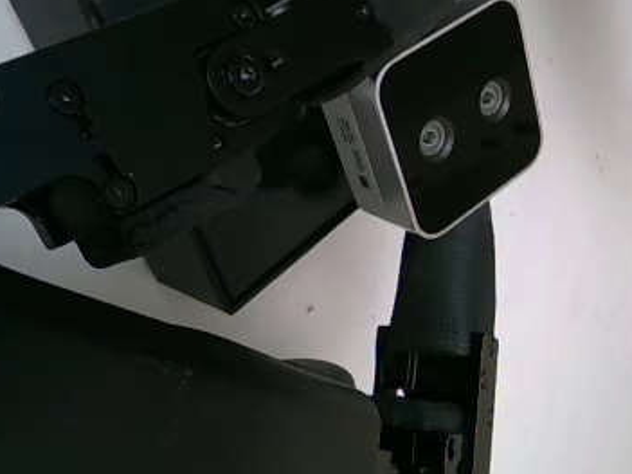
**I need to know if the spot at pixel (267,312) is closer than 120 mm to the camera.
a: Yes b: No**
b: No

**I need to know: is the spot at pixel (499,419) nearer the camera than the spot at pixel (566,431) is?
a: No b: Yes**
b: Yes

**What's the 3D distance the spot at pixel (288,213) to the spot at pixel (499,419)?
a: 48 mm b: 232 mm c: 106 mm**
b: 232 mm

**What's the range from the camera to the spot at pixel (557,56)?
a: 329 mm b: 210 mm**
a: 329 mm

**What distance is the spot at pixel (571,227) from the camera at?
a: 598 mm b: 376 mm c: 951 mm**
b: 376 mm

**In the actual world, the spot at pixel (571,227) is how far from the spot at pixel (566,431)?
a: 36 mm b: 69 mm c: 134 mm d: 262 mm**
c: 134 mm

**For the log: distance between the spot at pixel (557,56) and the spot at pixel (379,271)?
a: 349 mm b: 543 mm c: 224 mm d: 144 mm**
d: 144 mm

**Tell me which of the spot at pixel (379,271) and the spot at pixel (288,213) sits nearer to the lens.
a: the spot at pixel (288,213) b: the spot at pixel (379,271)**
a: the spot at pixel (288,213)

